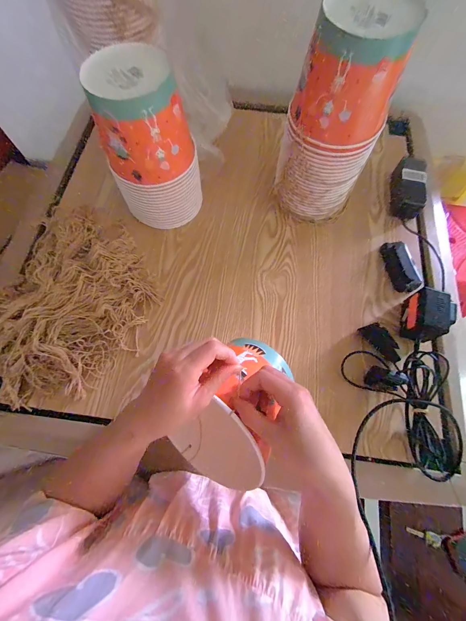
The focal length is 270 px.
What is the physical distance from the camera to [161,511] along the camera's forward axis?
323 mm

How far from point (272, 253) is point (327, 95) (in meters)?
0.266

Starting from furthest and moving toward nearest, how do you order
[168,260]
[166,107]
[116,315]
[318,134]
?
[168,260], [116,315], [318,134], [166,107]

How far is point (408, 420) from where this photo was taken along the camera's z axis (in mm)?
446

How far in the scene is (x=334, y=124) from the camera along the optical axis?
41.7cm

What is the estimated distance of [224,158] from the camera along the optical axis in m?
0.633

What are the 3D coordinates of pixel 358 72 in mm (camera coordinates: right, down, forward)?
(166, -314, 360)

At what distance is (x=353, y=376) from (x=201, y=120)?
632 millimetres

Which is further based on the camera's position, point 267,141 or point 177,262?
point 267,141

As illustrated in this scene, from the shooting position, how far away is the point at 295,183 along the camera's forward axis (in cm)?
52.3

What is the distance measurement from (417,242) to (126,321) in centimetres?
62.4

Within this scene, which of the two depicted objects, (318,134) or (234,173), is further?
(234,173)

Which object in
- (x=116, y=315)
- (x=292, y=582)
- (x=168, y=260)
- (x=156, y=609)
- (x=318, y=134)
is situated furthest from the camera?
(x=168, y=260)

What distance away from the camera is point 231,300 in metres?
0.531

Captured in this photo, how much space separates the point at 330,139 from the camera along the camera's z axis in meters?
0.439

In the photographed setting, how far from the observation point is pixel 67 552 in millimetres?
257

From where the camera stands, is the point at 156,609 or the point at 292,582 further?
the point at 292,582

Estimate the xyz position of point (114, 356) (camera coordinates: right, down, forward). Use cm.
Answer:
(-21.1, 8.3, 48.7)

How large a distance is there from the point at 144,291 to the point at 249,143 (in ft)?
1.464

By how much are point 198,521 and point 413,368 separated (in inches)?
15.48

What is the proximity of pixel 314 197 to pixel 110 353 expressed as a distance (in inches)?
19.20

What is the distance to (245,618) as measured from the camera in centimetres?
22.7

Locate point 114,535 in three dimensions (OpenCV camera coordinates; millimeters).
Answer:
(-124, 235, 283)
